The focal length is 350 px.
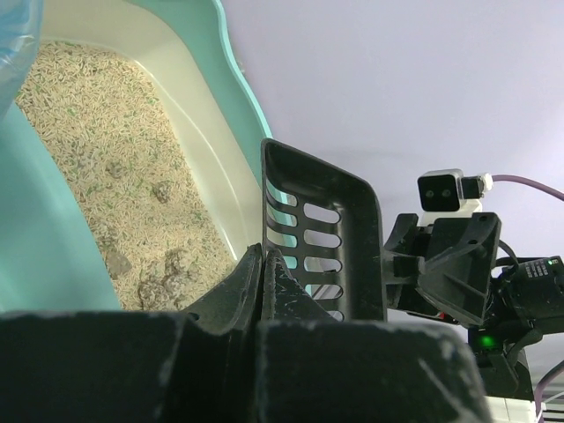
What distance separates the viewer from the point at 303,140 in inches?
29.77

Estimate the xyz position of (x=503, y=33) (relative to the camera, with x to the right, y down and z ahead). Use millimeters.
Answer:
(356, -287, 545)

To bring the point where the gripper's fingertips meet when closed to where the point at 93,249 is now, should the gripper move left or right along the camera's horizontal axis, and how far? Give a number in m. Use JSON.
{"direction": "left", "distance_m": 0.114}

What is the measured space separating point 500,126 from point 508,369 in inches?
16.07

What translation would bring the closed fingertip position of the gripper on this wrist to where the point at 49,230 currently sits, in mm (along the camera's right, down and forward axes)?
(-132, -8, 55)

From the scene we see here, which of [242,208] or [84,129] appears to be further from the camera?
[242,208]

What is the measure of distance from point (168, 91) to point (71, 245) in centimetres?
33.5

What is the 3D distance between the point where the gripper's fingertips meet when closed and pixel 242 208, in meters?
0.356

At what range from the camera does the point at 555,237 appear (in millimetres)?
586

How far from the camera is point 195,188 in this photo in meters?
0.508

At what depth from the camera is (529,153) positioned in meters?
0.573

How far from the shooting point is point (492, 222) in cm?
30.5

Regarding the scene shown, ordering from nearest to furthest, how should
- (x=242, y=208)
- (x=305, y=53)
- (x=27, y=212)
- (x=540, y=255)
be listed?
(x=27, y=212) < (x=242, y=208) < (x=540, y=255) < (x=305, y=53)

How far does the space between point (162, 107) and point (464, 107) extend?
503mm

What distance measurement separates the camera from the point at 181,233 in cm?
46.6

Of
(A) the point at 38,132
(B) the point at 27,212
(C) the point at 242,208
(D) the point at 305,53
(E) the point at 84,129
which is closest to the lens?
(B) the point at 27,212

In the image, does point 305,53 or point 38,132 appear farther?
point 305,53

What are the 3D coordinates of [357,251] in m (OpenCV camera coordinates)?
(0.049, 0.024, 0.219)

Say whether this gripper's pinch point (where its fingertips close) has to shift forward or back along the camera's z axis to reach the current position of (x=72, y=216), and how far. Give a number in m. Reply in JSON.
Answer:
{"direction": "forward", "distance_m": 0.060}

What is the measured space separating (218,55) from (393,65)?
36.9 centimetres

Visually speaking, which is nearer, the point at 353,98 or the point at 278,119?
the point at 353,98

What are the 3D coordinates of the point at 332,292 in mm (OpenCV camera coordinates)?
(32, 48, 211)

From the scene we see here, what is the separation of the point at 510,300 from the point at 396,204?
1.219 ft

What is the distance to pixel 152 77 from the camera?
0.475 m

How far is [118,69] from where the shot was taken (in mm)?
436

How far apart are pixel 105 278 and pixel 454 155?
0.610m

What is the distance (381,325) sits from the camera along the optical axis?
0.111 feet
